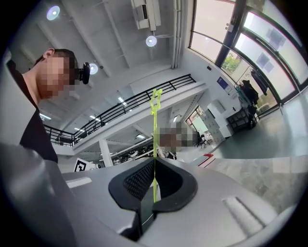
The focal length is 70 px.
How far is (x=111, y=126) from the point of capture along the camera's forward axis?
269.9cm

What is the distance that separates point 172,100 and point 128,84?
2.78m

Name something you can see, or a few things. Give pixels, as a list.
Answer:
- stick [155, 145]

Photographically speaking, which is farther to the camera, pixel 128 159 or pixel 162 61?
pixel 162 61

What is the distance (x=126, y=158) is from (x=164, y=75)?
14.763ft

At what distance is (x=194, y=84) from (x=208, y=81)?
677mm

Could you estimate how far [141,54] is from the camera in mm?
3429

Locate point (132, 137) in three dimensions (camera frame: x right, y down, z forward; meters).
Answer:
(-1.590, 1.151, 5.125)

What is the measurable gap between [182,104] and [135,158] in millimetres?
3588

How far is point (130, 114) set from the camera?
2.73m

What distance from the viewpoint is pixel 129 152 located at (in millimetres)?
2710

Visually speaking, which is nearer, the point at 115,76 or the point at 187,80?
the point at 187,80

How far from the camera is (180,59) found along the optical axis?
3.42m

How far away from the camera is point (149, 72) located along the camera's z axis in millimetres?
3856

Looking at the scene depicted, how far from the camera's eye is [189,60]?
2948 mm

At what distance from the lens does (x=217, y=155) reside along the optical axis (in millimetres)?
1787

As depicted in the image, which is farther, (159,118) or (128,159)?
(159,118)

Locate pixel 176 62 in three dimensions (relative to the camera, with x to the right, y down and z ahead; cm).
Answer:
(128.6, -349.2, 356.5)
